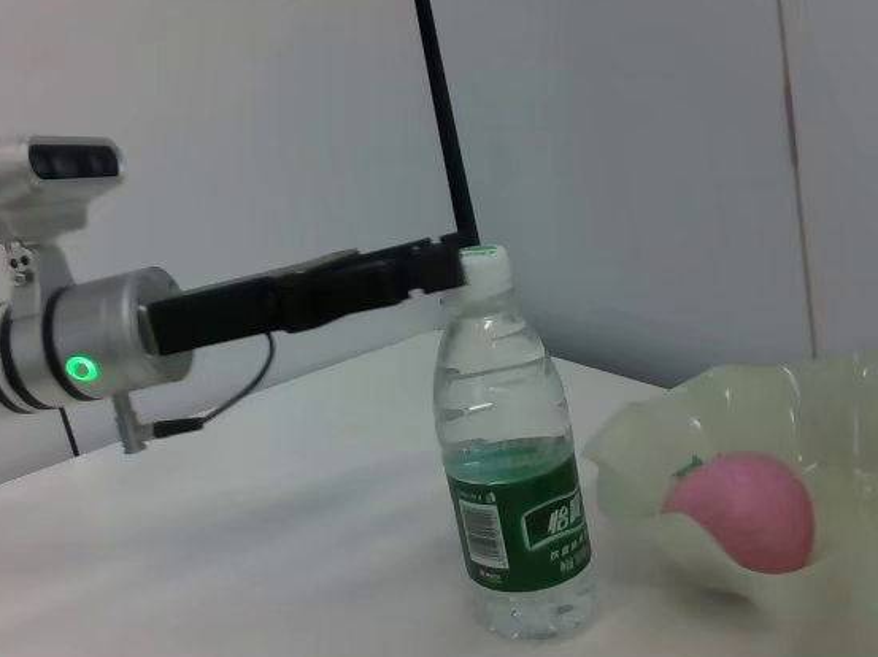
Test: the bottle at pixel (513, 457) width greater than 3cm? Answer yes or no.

yes

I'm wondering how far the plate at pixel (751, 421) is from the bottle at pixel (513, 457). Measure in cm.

19.1cm

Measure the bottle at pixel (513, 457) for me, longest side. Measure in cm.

17.7cm

